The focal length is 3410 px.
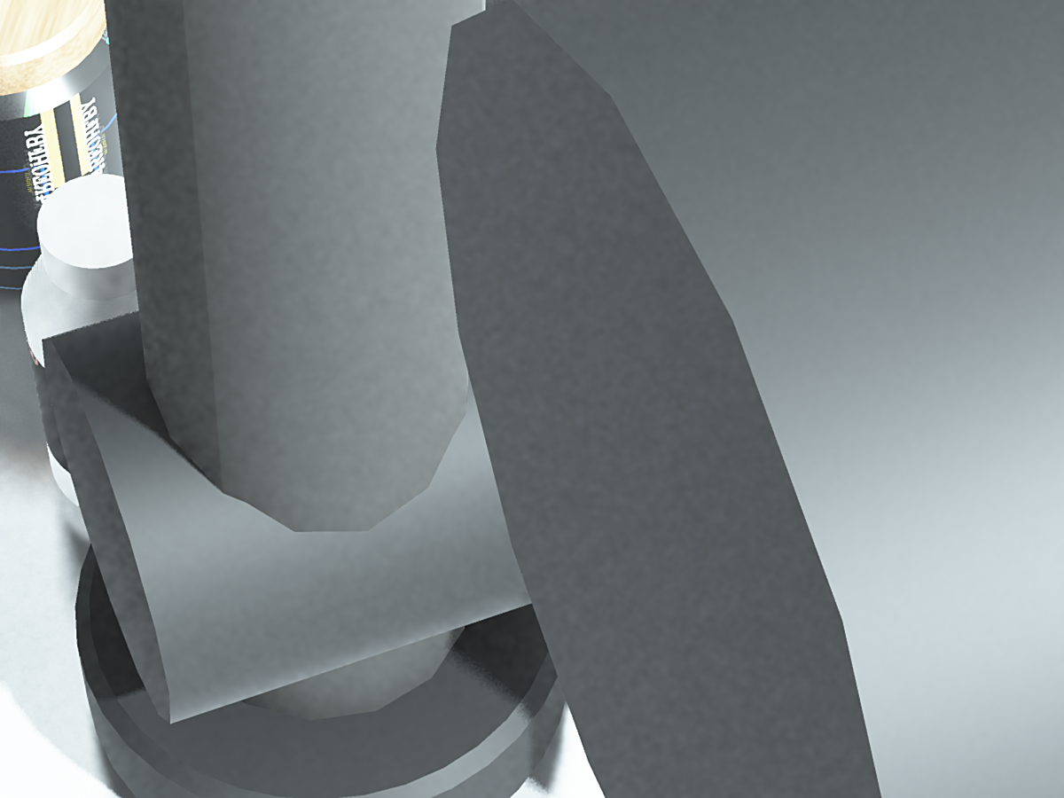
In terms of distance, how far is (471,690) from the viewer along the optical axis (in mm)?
848

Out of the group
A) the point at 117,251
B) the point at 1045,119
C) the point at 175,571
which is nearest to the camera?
the point at 1045,119

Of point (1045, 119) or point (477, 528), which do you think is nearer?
point (1045, 119)

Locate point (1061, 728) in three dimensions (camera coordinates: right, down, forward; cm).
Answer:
(3.6, 2.3, 23.5)

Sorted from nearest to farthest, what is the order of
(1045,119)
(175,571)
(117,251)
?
(1045,119) → (175,571) → (117,251)

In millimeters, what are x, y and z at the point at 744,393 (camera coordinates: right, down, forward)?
(15, 0, 233)

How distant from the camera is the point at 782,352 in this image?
0.758 ft

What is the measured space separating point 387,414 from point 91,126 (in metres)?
0.214

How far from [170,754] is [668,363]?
60.2cm

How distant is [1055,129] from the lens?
24.1cm

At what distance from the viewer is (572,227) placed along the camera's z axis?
0.264 m

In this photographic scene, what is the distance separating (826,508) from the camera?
0.229 metres

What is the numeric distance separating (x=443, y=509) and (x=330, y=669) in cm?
5.6

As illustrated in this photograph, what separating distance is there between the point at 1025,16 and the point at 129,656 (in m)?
0.628

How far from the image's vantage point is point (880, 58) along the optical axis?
0.245m

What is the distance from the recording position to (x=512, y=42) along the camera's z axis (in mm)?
264

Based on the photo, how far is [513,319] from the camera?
293mm

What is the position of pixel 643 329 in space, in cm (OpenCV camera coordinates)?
(0.8, -0.5, 25.3)

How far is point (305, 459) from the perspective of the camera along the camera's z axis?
2.436 ft

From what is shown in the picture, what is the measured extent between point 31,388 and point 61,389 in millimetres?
143

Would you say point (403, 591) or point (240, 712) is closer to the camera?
point (403, 591)

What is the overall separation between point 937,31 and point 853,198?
1.7 cm

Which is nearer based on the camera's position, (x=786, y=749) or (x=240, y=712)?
(x=786, y=749)
